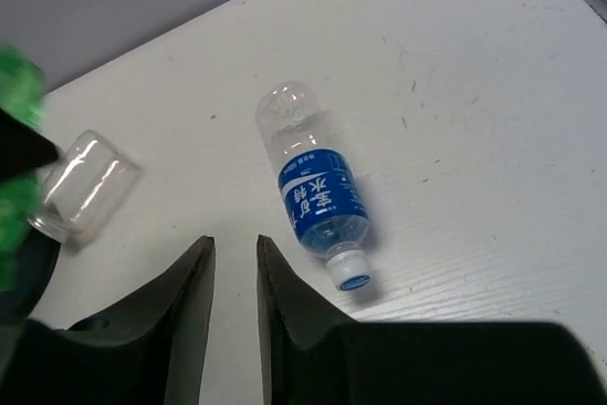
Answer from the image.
Could you estimate how far the blue label at pixel (315, 183) is from the camera? 35.2 centimetres
Estimate how far from the lens the small bottle at pixel (327, 216) is. 33.6 centimetres
How wide is the small bottle at pixel (327, 216) where the fingers would close on it? 6.0 centimetres
